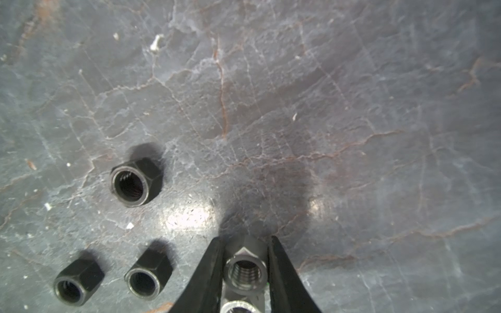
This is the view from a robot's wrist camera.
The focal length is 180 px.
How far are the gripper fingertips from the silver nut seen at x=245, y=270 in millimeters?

11 millimetres

